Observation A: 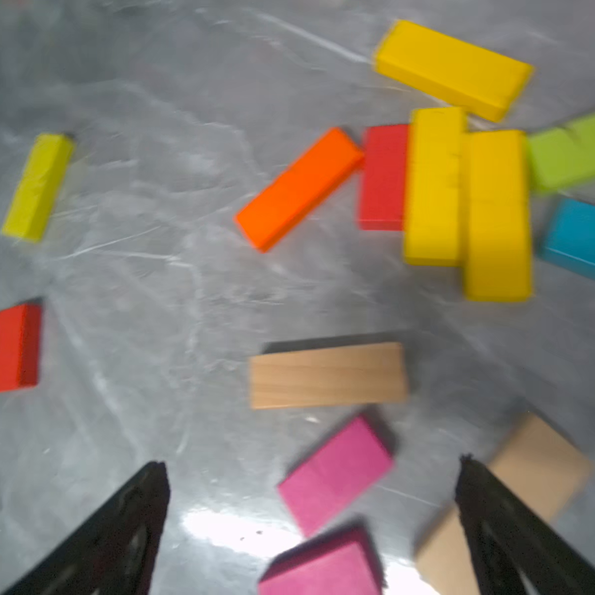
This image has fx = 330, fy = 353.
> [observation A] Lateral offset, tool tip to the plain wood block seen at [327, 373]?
About 0.016 m to the right.
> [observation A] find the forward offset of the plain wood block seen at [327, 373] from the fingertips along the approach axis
The plain wood block seen at [327, 373] is 0.088 m ahead.
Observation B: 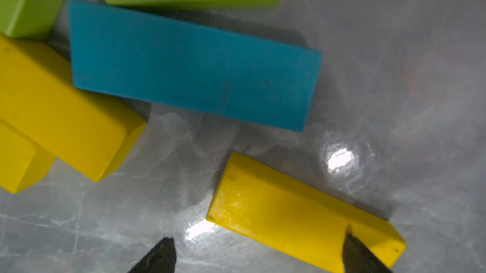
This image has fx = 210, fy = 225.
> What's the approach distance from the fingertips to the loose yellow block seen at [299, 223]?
Estimated 0.005 m.
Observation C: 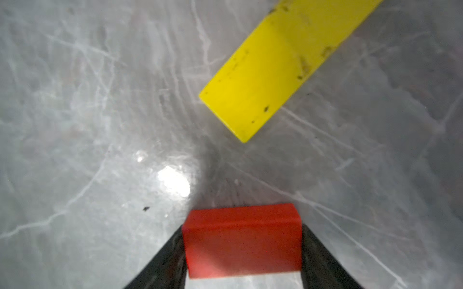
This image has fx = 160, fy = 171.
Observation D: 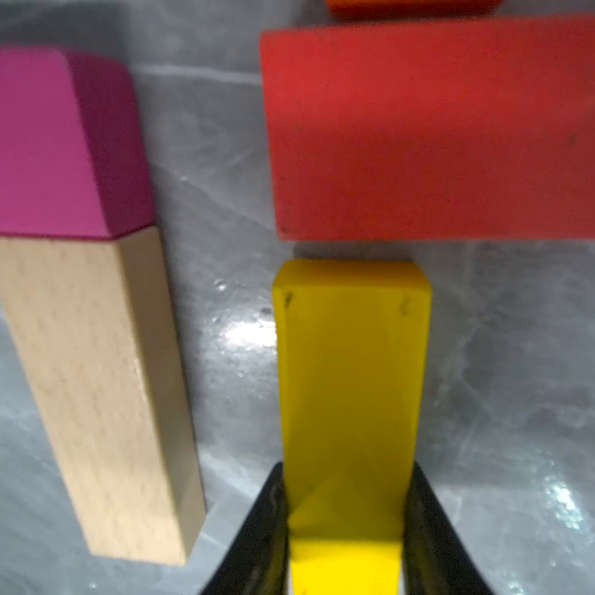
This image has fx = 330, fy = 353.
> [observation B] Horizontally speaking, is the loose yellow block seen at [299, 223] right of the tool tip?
Yep
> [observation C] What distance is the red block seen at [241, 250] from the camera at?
The camera is 0.081 m from the red block seen at [241, 250].
